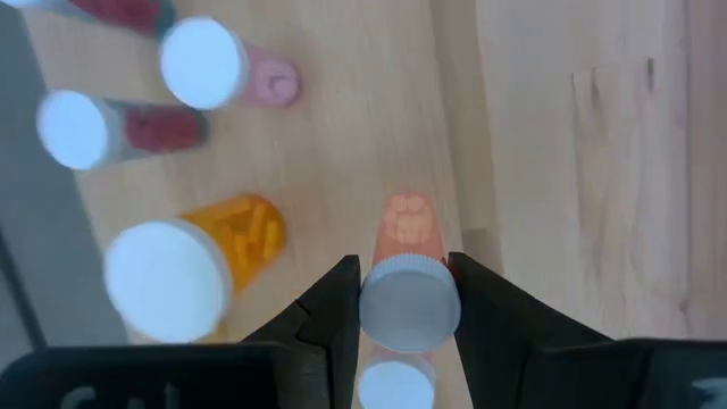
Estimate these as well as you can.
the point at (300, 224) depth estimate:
18.3 cm
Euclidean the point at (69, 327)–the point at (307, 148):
160.4 cm
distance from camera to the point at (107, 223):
20.1 cm
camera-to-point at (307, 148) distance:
17.4 cm
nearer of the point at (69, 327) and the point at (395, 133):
the point at (395, 133)
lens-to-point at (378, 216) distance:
17.6 cm
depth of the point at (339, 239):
18.2 cm
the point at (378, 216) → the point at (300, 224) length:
3.9 cm
